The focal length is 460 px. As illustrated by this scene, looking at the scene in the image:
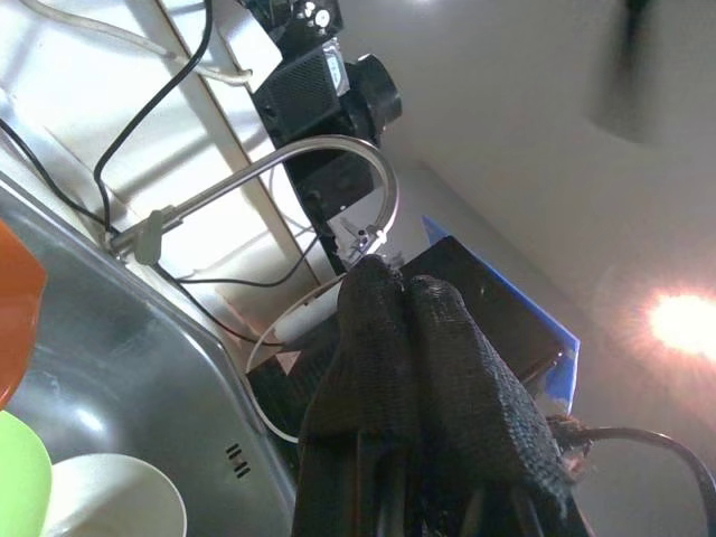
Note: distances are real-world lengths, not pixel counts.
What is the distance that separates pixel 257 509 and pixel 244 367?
0.248 metres

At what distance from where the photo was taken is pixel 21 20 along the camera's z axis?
1.246 feet

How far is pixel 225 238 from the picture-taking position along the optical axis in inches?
27.41

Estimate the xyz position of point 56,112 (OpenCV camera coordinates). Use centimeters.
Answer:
(-30.5, -15.5, 44.4)

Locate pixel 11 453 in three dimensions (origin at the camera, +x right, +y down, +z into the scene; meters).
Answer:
(-0.323, 0.172, 0.410)

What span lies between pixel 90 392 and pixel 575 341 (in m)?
0.678

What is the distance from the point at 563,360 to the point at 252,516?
0.493 m

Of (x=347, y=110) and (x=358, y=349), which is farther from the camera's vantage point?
(x=347, y=110)

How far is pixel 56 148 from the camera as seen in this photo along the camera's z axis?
46.3cm

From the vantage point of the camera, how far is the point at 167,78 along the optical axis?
1.572ft

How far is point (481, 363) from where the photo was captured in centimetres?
6.4

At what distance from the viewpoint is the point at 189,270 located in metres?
0.695

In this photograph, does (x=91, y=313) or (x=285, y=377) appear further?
(x=285, y=377)

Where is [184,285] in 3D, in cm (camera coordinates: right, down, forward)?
(-27.6, 2.9, 69.6)

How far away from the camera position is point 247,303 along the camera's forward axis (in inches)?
33.43

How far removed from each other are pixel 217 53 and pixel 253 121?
0.320ft

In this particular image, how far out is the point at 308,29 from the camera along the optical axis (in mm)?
691

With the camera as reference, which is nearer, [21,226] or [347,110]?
[21,226]

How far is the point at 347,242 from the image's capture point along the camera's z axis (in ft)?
1.641

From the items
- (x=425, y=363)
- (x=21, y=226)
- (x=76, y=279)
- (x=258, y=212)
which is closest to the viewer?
(x=425, y=363)

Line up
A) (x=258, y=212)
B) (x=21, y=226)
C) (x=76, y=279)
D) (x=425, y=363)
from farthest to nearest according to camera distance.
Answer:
1. (x=258, y=212)
2. (x=76, y=279)
3. (x=21, y=226)
4. (x=425, y=363)

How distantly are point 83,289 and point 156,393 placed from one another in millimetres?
204

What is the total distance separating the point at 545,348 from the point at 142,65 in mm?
636
